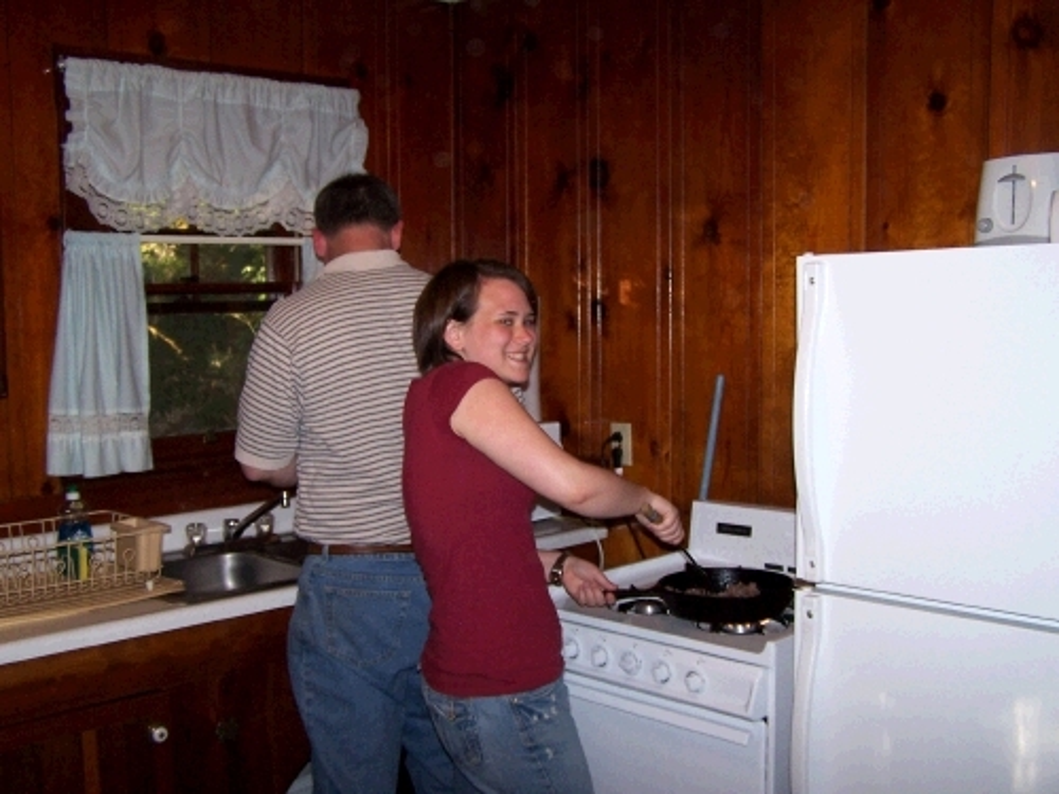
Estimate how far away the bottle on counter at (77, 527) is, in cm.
263.9
